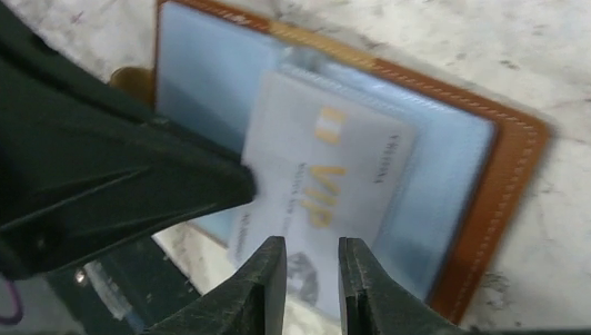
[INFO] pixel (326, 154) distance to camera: 16cm
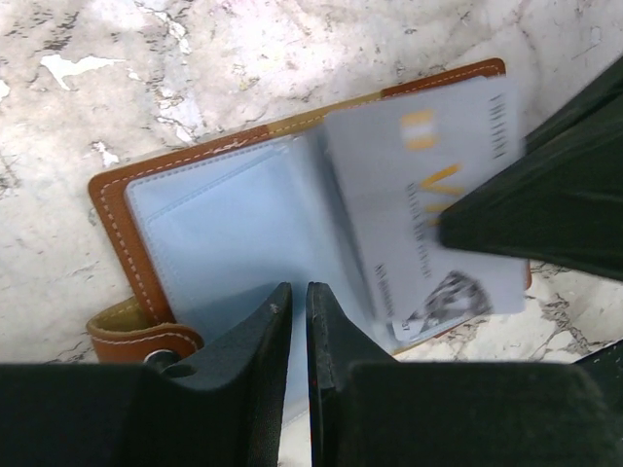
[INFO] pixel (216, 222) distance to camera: 13cm
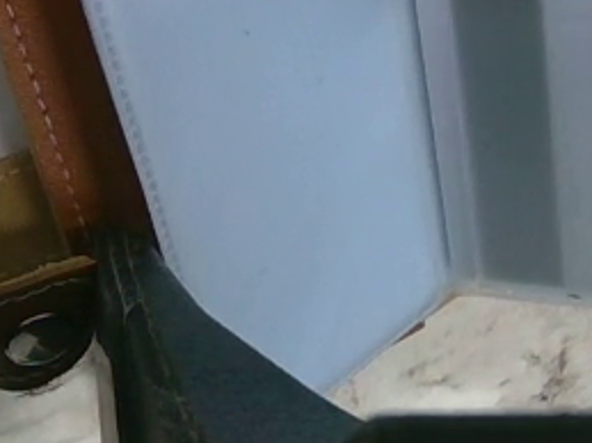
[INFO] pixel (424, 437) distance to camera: 4cm
